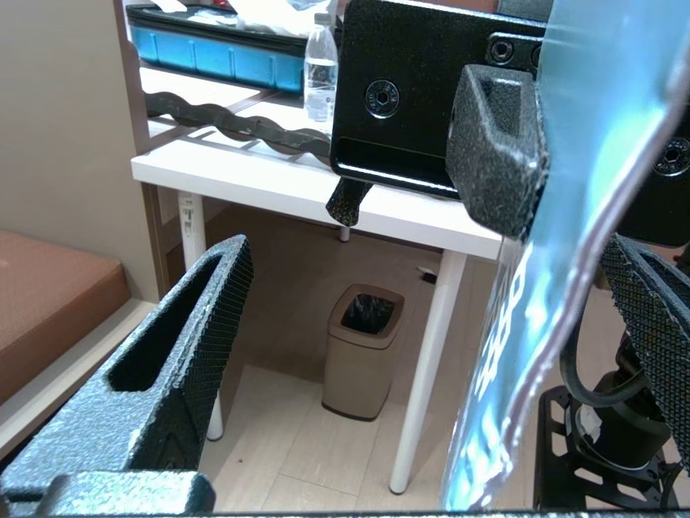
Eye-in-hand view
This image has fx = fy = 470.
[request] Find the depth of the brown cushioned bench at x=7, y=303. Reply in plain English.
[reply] Somewhere near 745 mm.
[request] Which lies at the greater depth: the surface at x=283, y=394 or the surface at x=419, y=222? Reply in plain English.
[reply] My answer is the surface at x=283, y=394.
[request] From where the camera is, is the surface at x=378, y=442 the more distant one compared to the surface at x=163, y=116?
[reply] yes
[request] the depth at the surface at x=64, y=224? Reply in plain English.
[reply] Somewhere near 877 mm.
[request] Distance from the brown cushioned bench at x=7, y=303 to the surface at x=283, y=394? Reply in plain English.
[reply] About 706 mm, straight-line.
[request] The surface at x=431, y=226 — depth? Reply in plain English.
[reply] The camera is 667 mm from the surface at x=431, y=226.
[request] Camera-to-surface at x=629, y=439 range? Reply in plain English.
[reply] The camera is 429 mm from the surface at x=629, y=439.
